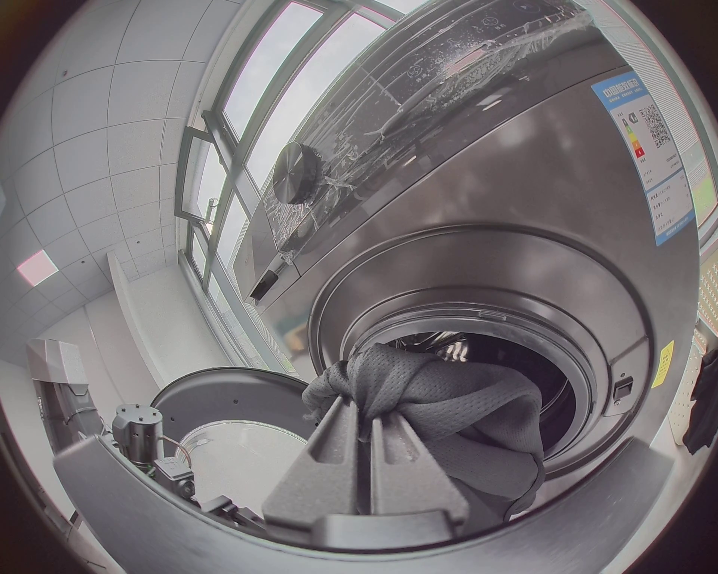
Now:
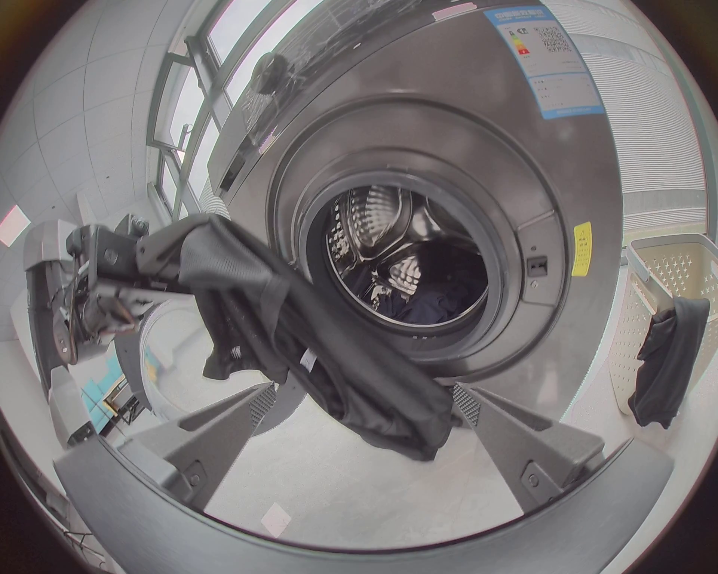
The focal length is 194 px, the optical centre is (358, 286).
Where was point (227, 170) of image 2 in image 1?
[258, 281]
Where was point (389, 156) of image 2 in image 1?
[477, 299]
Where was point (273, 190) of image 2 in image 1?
[316, 315]
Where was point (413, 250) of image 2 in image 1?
[462, 335]
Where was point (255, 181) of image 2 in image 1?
[292, 302]
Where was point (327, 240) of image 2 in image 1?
hidden
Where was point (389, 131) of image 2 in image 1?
[477, 269]
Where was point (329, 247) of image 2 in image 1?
hidden
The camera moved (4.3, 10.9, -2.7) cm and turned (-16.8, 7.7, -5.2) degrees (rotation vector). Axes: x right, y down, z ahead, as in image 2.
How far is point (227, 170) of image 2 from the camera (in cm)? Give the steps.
Same point in image 1: (258, 281)
Lens distortion: too large to triangulate
Estimated depth ≈ 27.5 cm
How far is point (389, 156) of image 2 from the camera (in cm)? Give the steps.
Same point in image 1: (477, 299)
Lens distortion: too large to triangulate
Estimated depth ≈ 17.6 cm
